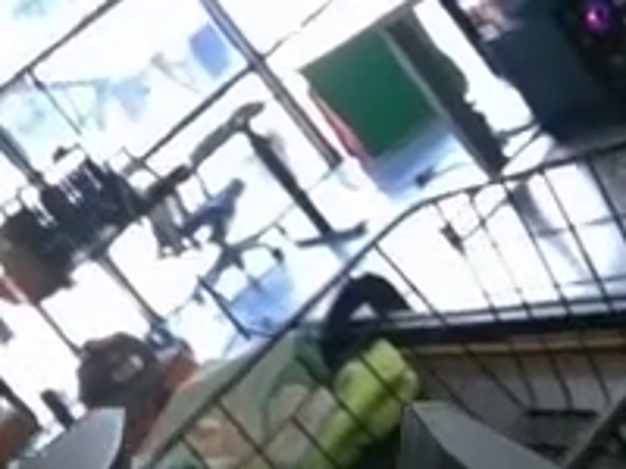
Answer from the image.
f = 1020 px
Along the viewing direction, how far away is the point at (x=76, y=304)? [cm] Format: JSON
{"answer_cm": 462.5}
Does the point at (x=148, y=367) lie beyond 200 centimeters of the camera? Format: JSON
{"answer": true}
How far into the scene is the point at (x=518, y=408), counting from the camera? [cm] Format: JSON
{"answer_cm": 58.2}
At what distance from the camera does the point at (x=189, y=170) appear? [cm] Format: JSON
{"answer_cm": 482.5}
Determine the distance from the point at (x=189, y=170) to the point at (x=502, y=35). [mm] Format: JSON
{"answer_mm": 1576}
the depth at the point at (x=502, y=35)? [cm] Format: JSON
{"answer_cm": 408.6}
